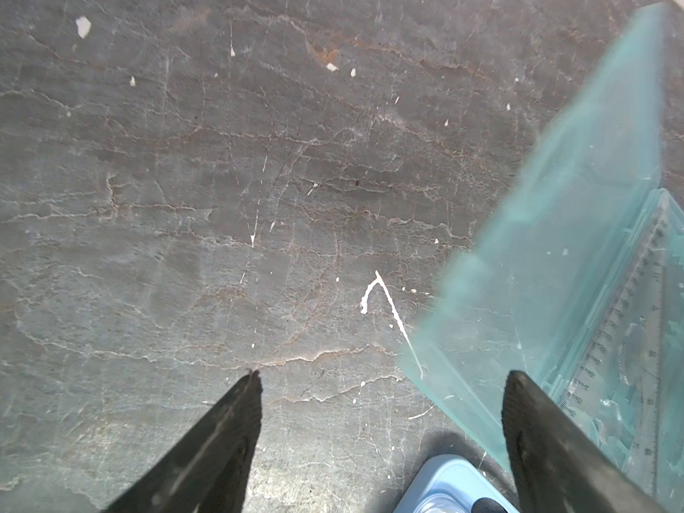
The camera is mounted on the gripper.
Operator: How far forward of the tool tip is the teal translucent case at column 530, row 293, along the tool axis, in inches?
Robot: 5.1 in
Operator: For alignment with the graduated ruler, how should the TCP move across and up or down in its own frame, in inches?
Robot: right 6.9 in / down 5.9 in
Operator: Left or right: which way must the jaws travel to line up with the teal translucent case?
Robot: right
Operator: From this vantage point, how far off is the graduated ruler, in inches?
Robot: 10.1 in
